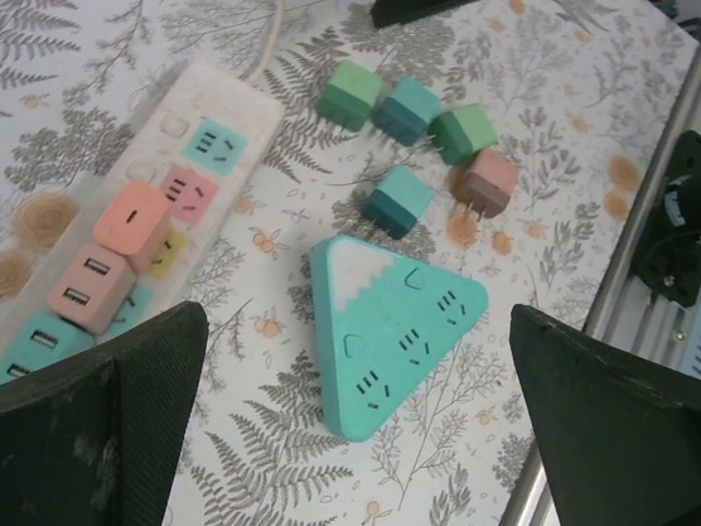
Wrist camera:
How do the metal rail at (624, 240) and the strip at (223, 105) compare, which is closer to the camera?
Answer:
the strip
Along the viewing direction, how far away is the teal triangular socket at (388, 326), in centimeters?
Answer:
33.7 centimeters
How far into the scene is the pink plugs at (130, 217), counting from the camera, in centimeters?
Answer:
27.4 centimeters
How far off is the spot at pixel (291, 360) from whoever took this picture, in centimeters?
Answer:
35.0 centimeters
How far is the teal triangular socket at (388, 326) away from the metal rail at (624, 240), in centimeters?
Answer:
28.0 centimeters
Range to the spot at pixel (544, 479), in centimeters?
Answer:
38.0 centimeters
